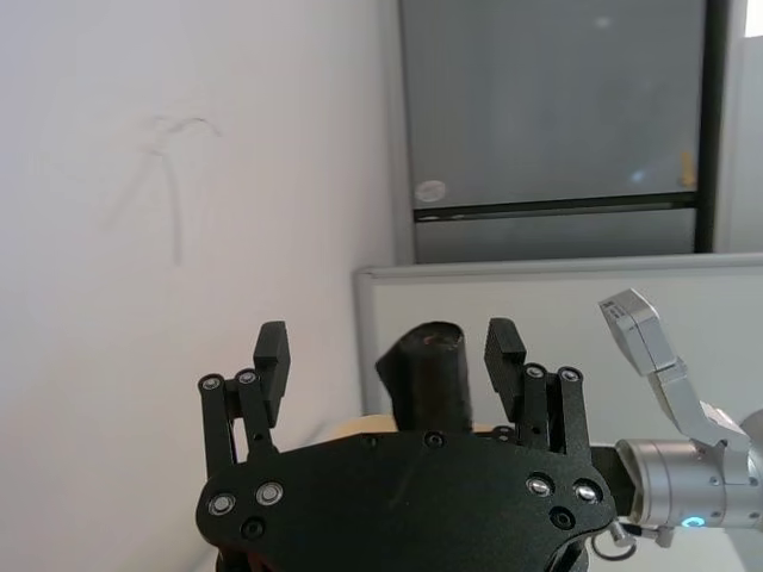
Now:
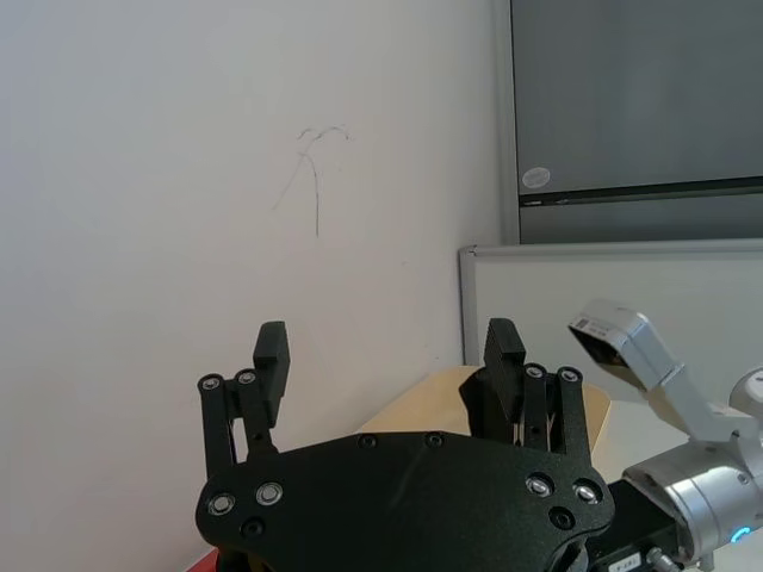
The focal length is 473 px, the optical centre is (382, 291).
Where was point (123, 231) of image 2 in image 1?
out of view
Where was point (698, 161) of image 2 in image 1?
[585, 178]
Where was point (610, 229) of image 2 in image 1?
[506, 246]
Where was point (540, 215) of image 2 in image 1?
[433, 231]
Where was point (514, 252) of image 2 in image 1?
[413, 273]
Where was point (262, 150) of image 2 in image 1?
[88, 140]
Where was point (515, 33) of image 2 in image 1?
[403, 38]
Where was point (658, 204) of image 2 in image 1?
[550, 220]
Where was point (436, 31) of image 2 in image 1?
[323, 20]
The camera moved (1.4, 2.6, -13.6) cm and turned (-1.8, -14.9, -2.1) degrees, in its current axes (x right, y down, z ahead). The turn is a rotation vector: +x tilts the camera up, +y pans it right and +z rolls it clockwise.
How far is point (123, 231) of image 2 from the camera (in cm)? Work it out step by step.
In image 1: out of view, so can't triangulate
Depth by eye ~ 41.4 cm
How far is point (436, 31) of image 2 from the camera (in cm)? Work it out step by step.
In image 1: (323, 20)
Lens distortion: small
With the camera's turn undone = (323, 20) rotated by (1.8, 14.9, 2.1) degrees = (457, -1)
Shift in y = -1 - 31 = -32 px
Pixels from centre = -1 - 291 = -292 px
Depth = (focal length * move down - pixels from centre * move ahead) / shift = (473 * 2.6 - (-292) * (-13.6)) / (-32) = (1229.8 - 3971.2) / (-32) = -2741.4 / (-32) = 85.7 cm
